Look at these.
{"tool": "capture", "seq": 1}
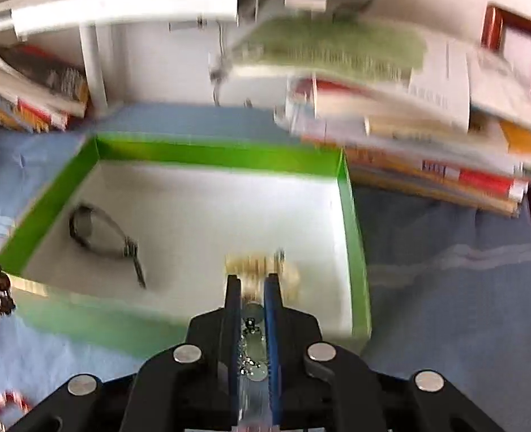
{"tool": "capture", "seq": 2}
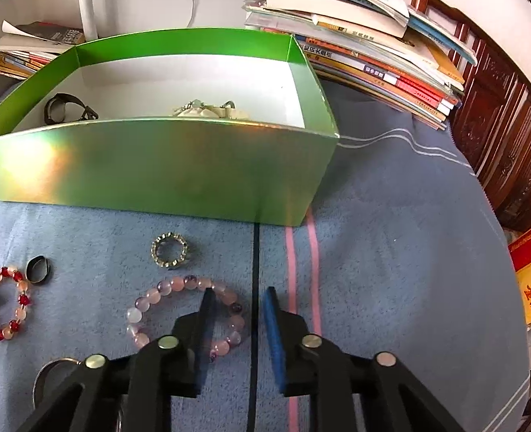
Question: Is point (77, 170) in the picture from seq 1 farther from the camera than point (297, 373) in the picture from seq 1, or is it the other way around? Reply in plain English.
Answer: Point (77, 170) in the picture from seq 1 lies farther out.

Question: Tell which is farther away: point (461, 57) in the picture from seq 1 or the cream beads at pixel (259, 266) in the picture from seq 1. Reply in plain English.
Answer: Point (461, 57) in the picture from seq 1.

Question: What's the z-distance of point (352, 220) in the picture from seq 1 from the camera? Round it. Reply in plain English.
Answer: 28 cm from the camera.

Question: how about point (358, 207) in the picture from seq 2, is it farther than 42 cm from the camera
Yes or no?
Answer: No.

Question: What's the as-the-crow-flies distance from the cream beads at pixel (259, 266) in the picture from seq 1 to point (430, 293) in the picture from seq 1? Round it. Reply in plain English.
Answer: Roughly 16 cm in a straight line.

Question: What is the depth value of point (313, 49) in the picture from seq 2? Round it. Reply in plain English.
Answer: Its depth is about 28 cm.

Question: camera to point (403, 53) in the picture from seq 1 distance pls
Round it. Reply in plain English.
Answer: Maybe 32 cm.

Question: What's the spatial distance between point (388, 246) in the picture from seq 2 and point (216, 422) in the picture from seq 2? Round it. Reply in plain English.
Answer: roughly 16 cm

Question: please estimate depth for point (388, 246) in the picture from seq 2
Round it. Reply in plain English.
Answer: Maybe 16 cm.

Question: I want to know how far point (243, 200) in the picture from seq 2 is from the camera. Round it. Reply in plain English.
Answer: Somewhere near 14 cm.

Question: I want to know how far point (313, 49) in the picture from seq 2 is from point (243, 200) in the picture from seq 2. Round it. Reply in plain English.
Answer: Looks like 27 cm.

